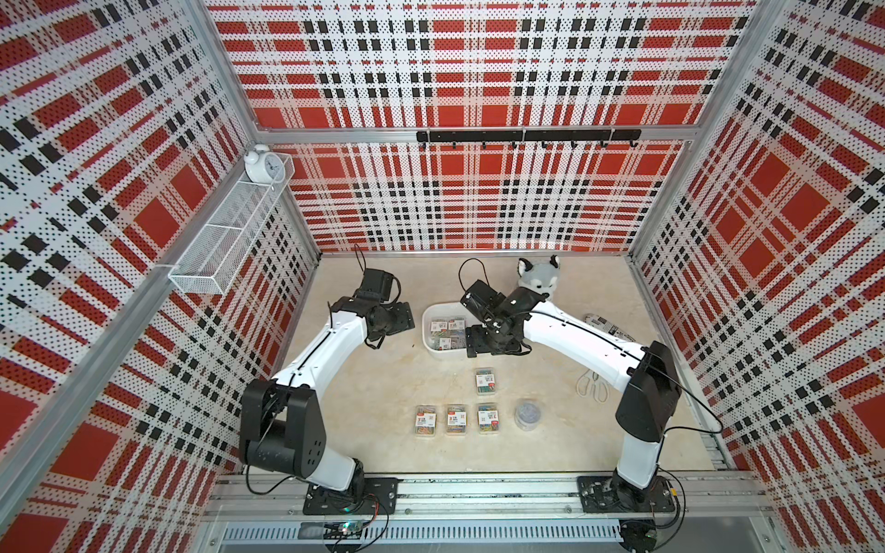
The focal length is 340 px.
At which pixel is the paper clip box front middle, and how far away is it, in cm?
(427, 415), 84.8 cm
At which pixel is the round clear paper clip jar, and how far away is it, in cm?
(527, 415), 84.2 cm
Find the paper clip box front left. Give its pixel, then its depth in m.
(457, 414), 0.846 m
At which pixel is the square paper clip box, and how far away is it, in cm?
(488, 415), 84.4 cm
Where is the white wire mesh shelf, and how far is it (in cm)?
(209, 264), 69.6 cm
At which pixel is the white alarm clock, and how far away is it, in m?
(262, 166), 0.810 m
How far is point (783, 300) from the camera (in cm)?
70.2
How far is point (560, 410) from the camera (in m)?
0.879
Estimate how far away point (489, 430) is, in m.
0.828
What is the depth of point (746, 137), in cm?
79.4
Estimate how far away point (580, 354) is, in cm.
52.2
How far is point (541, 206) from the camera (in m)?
1.153
